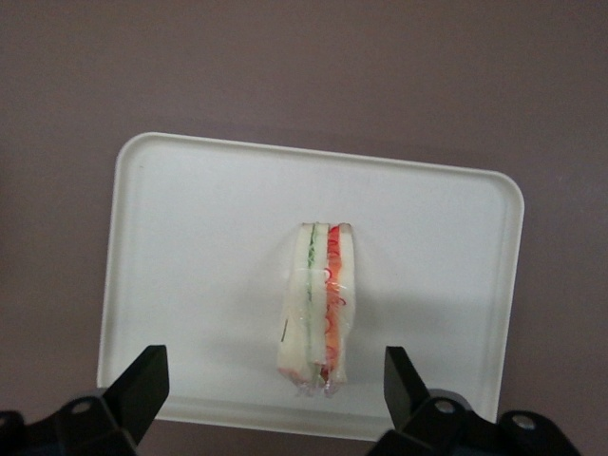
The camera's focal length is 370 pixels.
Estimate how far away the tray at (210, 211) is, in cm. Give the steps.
True size ≈ 37.2 cm
Edge pixels: (107, 270), (509, 314)
Size in pixels = √((509 − 107)² + (314 − 270)²) = 404 px
Distance = focal length × true size ÷ size in pixels = 370 × 37.2 ÷ 404 = 34.1 cm
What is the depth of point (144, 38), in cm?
33.3
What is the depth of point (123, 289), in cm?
33.9
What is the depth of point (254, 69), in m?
0.335
